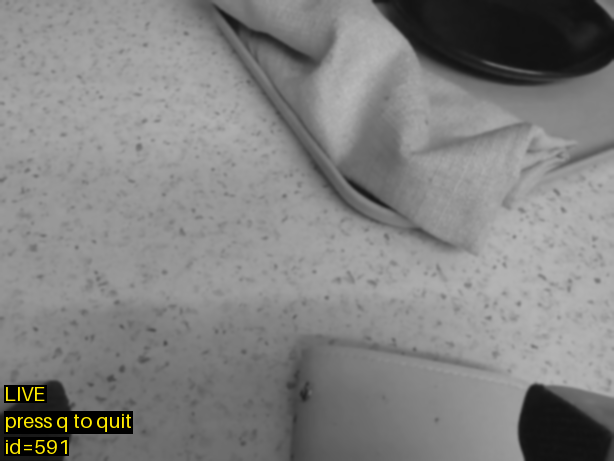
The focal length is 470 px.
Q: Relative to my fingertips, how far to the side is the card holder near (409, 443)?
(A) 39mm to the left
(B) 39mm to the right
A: (B)
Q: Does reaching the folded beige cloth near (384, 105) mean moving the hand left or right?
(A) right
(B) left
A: (A)
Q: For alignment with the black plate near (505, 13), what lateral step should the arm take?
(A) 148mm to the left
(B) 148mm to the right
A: (B)
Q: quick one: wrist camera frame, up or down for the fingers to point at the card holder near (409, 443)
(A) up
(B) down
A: (B)
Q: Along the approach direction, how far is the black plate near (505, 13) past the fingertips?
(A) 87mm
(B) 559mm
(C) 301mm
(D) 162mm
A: (C)
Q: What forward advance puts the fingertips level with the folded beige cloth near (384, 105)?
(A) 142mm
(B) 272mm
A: (A)
